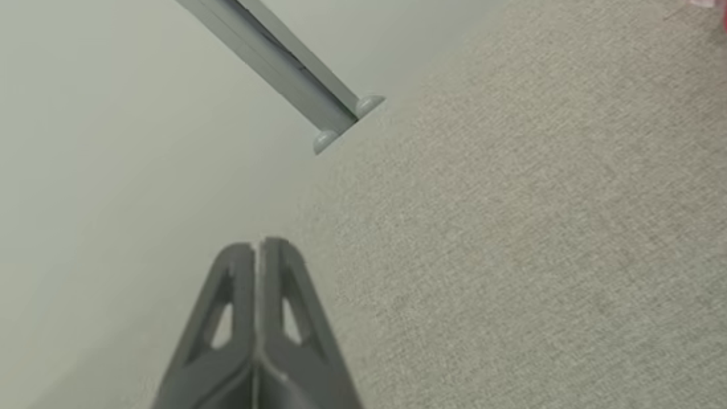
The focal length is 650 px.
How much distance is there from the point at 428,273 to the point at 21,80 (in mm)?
663

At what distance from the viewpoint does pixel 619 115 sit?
29.5cm

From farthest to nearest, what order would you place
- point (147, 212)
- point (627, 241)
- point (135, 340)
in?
point (147, 212), point (135, 340), point (627, 241)

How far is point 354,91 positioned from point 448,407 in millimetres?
616

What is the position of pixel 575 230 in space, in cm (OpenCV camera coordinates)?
(7.9, 1.0, 26.9)

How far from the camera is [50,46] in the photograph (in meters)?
0.74

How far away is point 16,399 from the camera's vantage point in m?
1.06

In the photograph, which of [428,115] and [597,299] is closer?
[597,299]

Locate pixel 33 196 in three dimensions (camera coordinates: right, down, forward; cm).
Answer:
(-46.0, -1.1, 84.7)

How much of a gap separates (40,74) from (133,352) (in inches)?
17.33

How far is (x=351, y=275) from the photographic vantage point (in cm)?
34.7

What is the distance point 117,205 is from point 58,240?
0.11 m

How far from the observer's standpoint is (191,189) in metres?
0.88

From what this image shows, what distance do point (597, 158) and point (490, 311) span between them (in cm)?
7.8

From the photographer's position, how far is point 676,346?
217 millimetres

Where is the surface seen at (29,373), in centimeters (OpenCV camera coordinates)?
(-56.8, 29.1, 103.5)

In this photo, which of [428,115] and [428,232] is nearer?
[428,232]

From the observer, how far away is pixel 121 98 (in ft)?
2.59

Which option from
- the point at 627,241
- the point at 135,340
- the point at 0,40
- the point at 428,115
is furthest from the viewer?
the point at 0,40

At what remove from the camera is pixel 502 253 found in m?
0.29

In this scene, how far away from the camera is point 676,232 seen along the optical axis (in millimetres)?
241

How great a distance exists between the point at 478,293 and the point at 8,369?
40.16 inches
